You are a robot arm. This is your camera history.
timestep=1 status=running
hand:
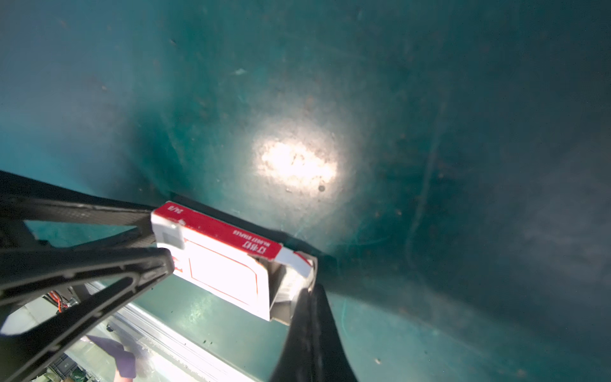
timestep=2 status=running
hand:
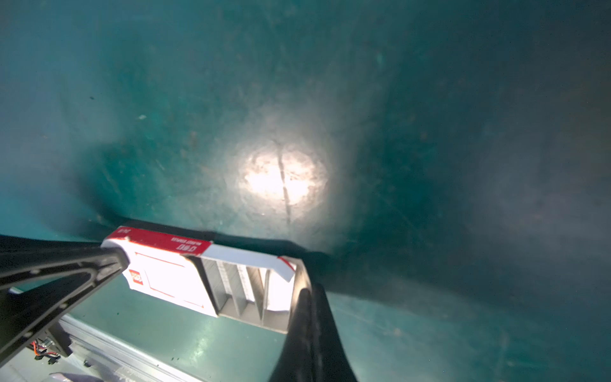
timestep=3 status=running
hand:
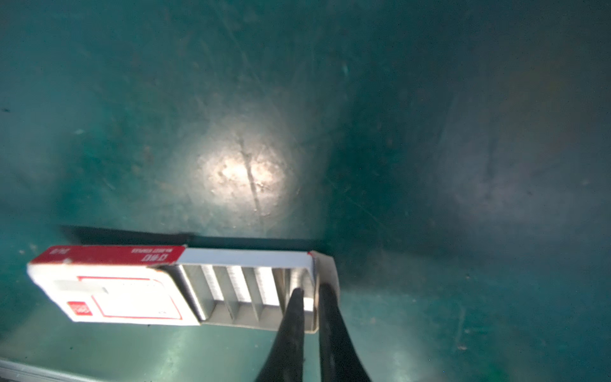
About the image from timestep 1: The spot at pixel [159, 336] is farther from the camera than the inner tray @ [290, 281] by 128mm.
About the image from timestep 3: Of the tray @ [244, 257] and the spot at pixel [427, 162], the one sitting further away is the tray @ [244, 257].
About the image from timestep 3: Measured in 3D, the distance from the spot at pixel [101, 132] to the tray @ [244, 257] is 67mm.
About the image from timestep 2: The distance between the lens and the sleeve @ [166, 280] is 116mm.
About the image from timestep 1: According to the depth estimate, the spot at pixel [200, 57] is 75mm from the camera.
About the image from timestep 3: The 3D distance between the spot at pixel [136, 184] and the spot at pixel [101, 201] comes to 23mm.
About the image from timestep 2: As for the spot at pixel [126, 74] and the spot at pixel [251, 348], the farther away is the spot at pixel [251, 348].
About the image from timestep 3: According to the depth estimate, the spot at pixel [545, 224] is 69mm from the camera.
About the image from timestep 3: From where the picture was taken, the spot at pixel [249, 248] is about 92mm away.
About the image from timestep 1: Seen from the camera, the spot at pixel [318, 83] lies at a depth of 63mm.
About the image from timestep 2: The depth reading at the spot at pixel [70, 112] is 103mm.
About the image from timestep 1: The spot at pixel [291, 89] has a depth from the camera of 67mm.
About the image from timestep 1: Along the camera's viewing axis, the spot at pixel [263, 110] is 74mm out.
